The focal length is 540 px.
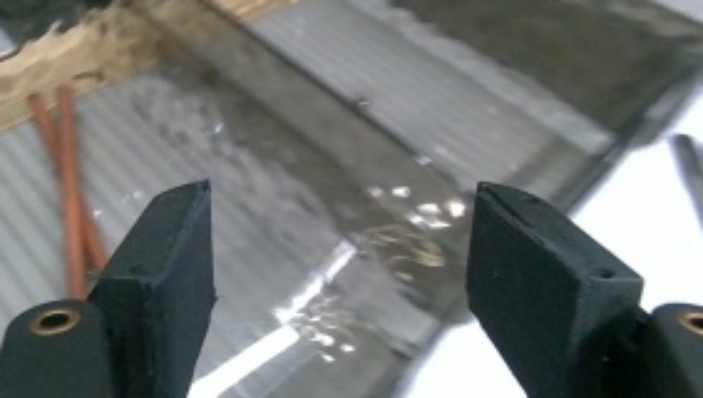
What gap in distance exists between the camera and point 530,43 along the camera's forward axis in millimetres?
326

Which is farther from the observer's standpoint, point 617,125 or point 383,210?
point 617,125

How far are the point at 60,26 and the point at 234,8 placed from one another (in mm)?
124

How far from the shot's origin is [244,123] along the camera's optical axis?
8.68 inches

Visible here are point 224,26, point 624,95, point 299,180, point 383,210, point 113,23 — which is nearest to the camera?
point 383,210

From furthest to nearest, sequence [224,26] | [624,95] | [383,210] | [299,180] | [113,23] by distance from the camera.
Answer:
1. [624,95]
2. [113,23]
3. [224,26]
4. [299,180]
5. [383,210]

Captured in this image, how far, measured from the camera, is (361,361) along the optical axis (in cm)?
22.6

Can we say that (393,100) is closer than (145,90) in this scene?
No

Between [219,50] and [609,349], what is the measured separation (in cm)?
22.6

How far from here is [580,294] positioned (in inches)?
2.85

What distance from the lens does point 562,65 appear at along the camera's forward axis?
0.321 m

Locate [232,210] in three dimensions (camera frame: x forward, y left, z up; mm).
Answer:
(261, 59, -5)

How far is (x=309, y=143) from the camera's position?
0.197 meters

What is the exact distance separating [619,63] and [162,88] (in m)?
0.235

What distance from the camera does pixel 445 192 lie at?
7.70 inches

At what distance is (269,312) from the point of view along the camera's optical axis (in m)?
0.232

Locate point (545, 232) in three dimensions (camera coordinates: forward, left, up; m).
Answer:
(0.084, -0.029, -0.005)

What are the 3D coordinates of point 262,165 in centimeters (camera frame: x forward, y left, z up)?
(22.8, 3.9, 1.4)

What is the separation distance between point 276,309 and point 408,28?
0.229 m

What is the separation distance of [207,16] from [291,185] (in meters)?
0.095

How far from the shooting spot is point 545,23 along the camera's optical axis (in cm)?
31.0

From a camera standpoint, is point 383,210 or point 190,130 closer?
point 383,210

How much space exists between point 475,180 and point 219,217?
0.452 feet
